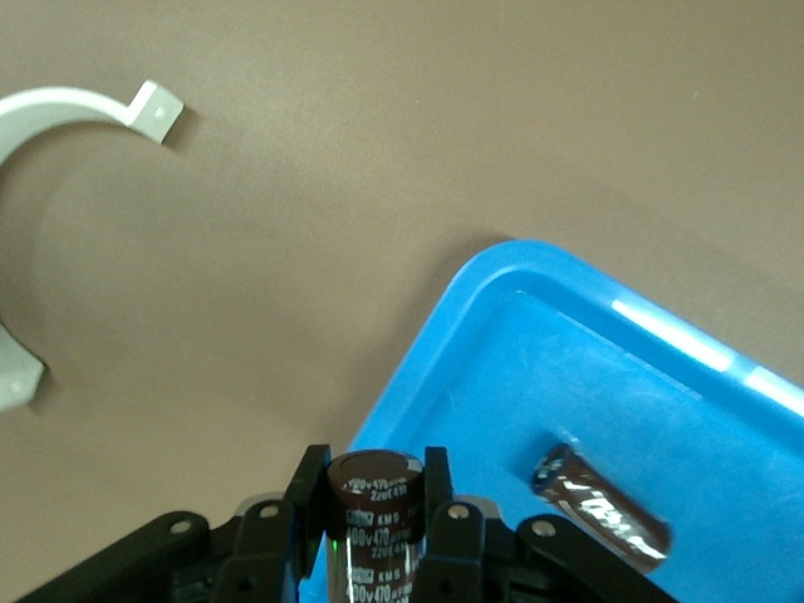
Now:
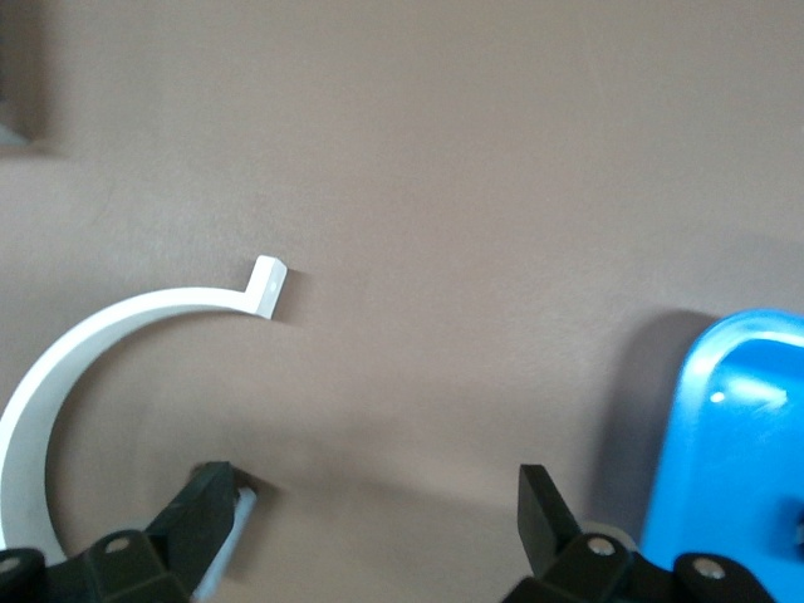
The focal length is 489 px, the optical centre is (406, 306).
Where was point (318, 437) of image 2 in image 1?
[174, 250]
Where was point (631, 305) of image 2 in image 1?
[463, 218]
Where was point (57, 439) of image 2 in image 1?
out of view
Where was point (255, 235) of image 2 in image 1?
[167, 69]
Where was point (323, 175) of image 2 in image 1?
[232, 29]
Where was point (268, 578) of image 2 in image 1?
[113, 345]
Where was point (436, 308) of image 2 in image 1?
[292, 171]
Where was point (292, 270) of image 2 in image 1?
[186, 107]
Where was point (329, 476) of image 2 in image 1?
[174, 283]
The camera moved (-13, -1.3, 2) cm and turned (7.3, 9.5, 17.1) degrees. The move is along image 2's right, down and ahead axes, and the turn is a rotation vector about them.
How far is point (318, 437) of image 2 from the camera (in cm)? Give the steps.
Same point in image 1: (174, 250)
Lens distortion: small
With the camera's turn undone = (174, 250) rotated by (-7.3, -9.5, -17.1) degrees = (68, 400)
Shift in x = 68 - 318 = -250 px
Pixels from centre = 68 - 406 = -338 px
Depth = (focal length * move right - pixels from centre * move ahead) / shift = (489 * (-13) - (-338) * 2) / (-250) = (-6357 - (-676)) / (-250) = -5681 / (-250) = 22.7 cm
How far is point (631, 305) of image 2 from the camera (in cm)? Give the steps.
Same point in image 1: (463, 218)
Lens distortion: small
With the camera's turn undone = (463, 218) rotated by (-7.3, -9.5, -17.1) degrees = (364, 280)
Shift in x = 364 - 631 = -267 px
Pixels from centre = 364 - 406 = -42 px
Depth = (focal length * move right - pixels from centre * move ahead) / shift = (489 * (-13) - (-42) * 2) / (-267) = (-6357 - (-84)) / (-267) = -6273 / (-267) = 23.5 cm
